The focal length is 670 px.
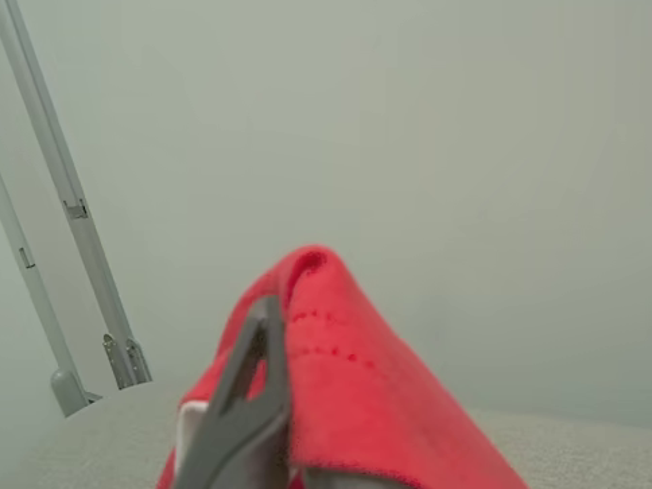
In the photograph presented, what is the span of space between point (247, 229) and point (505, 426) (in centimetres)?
53.7

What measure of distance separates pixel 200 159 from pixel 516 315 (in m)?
0.477

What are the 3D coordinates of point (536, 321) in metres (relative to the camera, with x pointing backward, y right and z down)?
(-0.754, 0.233, 0.086)

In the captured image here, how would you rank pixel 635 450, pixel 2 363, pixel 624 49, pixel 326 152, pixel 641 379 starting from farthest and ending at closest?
pixel 2 363 → pixel 326 152 → pixel 641 379 → pixel 624 49 → pixel 635 450

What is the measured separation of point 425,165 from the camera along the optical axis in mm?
759

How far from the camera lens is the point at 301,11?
77.7 cm

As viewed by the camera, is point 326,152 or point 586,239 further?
point 326,152

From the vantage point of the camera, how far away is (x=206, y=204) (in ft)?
3.171

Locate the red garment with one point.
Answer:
(383,426)

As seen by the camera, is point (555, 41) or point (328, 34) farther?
point (328, 34)

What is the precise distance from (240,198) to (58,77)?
391 mm

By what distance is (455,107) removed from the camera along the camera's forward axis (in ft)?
2.355

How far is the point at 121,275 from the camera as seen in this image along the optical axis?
1.140m

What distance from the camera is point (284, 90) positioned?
827 millimetres

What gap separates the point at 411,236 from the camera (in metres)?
0.802

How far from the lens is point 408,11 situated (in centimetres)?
71.0

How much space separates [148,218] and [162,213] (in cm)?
3.5

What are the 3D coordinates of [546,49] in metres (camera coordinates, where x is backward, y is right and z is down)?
(-0.652, 0.208, -0.184)
